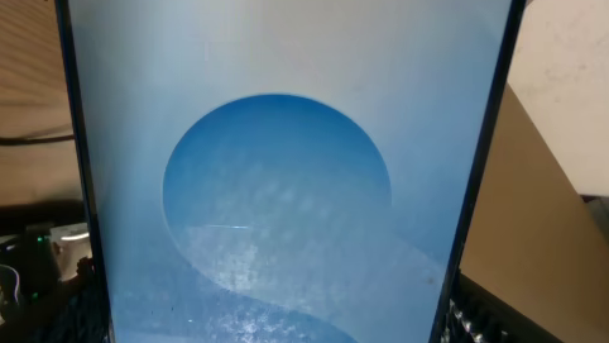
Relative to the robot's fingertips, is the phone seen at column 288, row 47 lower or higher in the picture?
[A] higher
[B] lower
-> A
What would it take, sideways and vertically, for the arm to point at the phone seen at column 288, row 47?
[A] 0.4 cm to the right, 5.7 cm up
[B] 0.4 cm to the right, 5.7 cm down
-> A
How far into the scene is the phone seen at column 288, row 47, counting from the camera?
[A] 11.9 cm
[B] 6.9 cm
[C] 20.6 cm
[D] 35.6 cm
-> B
